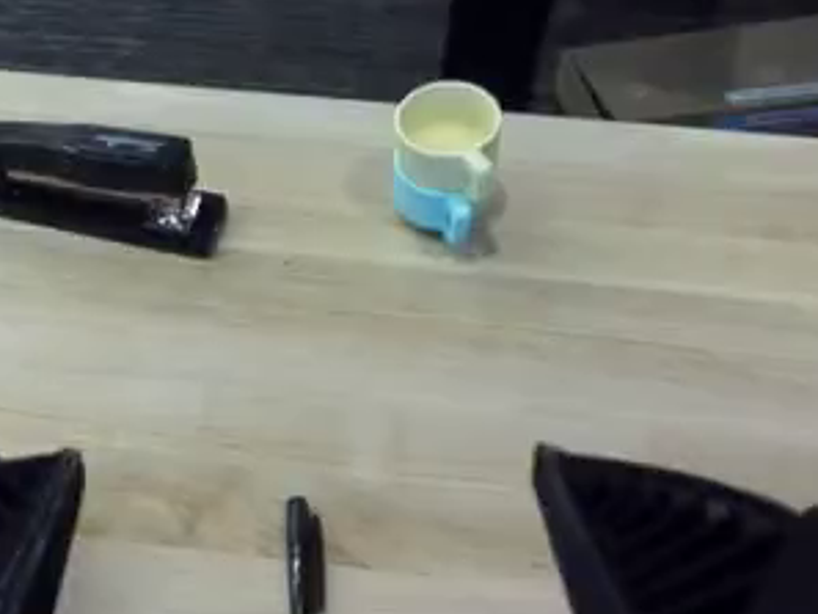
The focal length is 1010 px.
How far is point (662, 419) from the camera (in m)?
0.508
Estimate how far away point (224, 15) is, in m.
2.074
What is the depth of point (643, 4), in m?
2.066
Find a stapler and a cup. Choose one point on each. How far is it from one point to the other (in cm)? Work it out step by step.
Stapler: pixel (97, 180), depth ≈ 54.2 cm
Cup: pixel (444, 117), depth ≈ 54.0 cm
Gap across the image ≈ 18.9 cm
Depth gap = 54.2 − 54.0 = 0.2 cm
Distance = √(gap across the image² + depth gap²) = √(18.9² + 0.2²) = 18.9 cm
